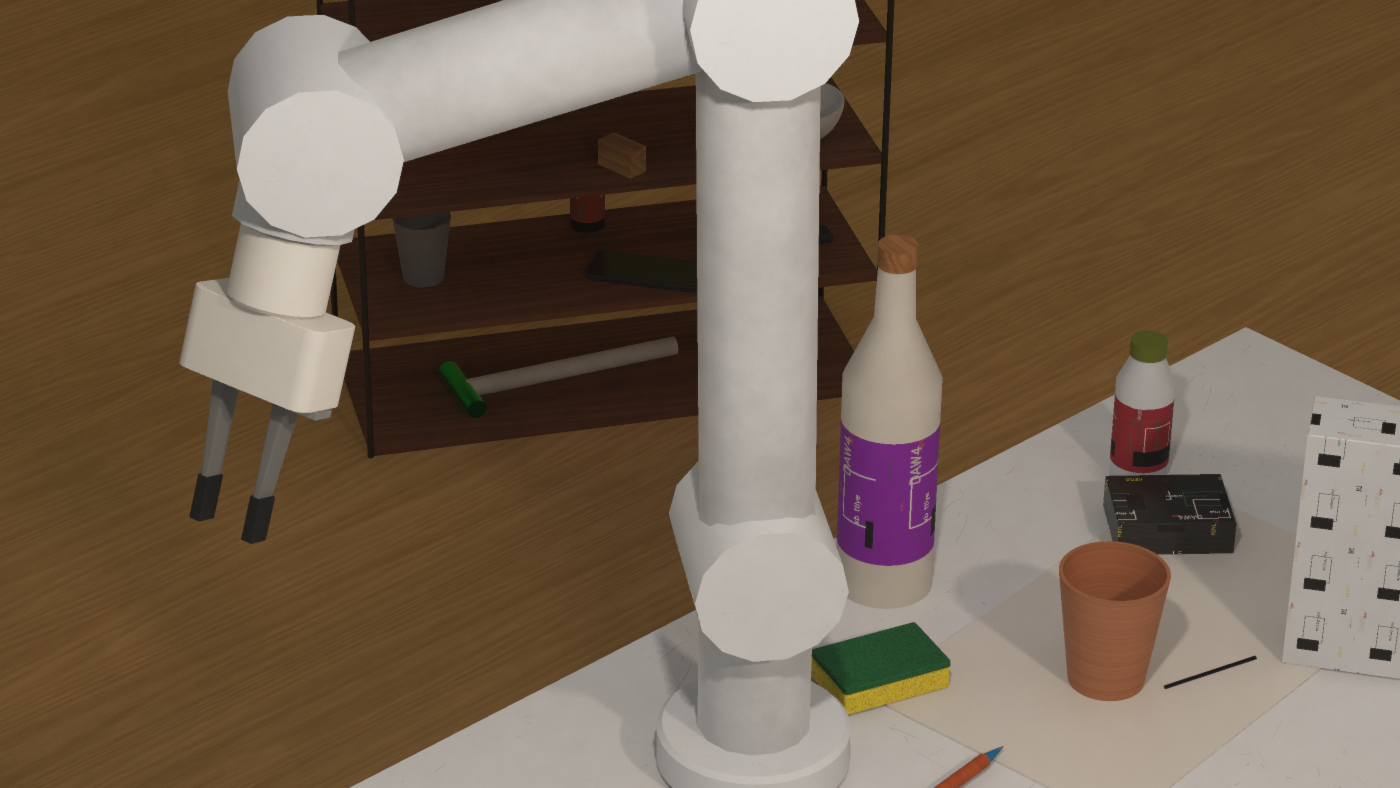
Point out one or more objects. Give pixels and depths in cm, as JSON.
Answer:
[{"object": "cup", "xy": [1111, 616], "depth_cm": 263.6}]

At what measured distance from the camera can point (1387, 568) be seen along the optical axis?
2669 mm

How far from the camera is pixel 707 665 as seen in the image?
2.553 m

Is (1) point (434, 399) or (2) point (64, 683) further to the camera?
(1) point (434, 399)

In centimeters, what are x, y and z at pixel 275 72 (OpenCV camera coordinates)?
(-27.6, -20.9, 233.8)

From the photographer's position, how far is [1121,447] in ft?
9.633

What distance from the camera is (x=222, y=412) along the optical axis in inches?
95.79

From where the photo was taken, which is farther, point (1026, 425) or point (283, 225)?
point (1026, 425)

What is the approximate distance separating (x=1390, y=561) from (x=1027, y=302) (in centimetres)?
235.3

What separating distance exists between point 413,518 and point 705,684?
1.983 m

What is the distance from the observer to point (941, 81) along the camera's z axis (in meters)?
5.606

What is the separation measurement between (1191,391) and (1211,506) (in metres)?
0.235

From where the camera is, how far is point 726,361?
241.0 centimetres

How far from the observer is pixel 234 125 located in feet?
7.745

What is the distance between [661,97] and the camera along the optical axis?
4752 mm

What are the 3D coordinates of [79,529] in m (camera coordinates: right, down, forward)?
(-0.774, 0.169, 4.485)

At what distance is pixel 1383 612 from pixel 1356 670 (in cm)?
5.7

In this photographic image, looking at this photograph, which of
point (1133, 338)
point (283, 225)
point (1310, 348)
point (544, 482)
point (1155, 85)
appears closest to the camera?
point (283, 225)
